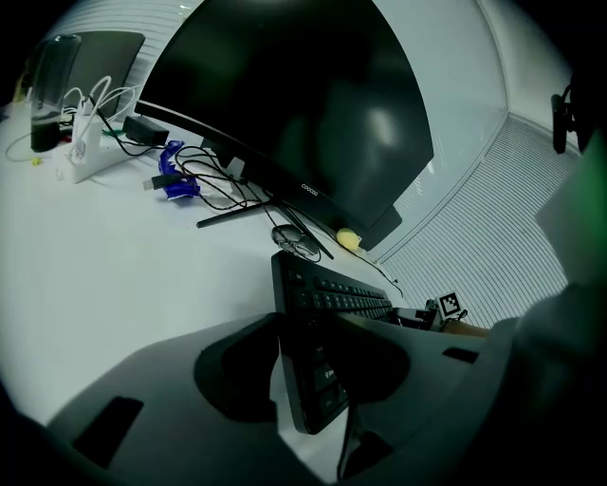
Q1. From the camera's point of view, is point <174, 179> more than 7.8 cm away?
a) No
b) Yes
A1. b) Yes

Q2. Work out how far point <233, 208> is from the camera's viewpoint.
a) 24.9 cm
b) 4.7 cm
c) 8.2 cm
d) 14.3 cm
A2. a) 24.9 cm

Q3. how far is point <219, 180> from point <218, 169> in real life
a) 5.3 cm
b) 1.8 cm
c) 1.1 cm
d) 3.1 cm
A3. a) 5.3 cm

